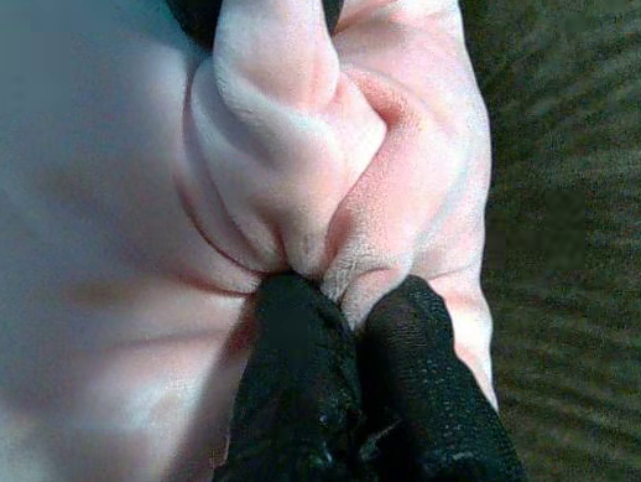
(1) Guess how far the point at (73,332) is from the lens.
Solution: 0.097 meters.
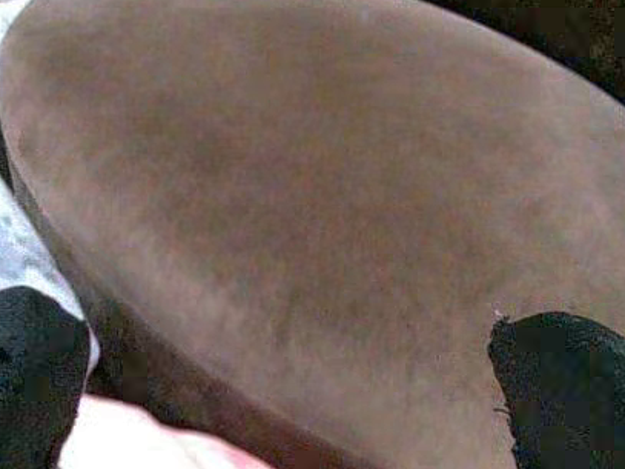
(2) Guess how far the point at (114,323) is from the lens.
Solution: 0.369 meters.
